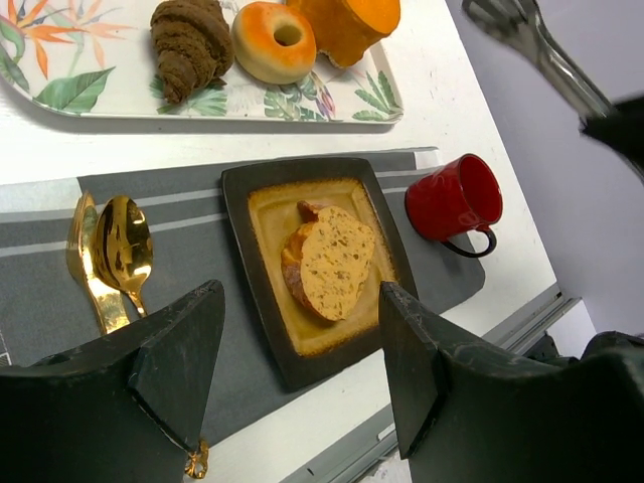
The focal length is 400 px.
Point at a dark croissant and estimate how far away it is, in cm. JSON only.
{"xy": [191, 30], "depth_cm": 31.8}
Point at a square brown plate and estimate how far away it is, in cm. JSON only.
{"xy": [314, 347], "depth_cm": 35.2}
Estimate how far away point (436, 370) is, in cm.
7.8
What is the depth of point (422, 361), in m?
0.088
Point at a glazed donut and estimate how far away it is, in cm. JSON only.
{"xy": [274, 40], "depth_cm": 38.8}
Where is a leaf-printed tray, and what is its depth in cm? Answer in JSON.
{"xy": [78, 57], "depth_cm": 30.5}
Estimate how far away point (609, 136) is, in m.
0.351
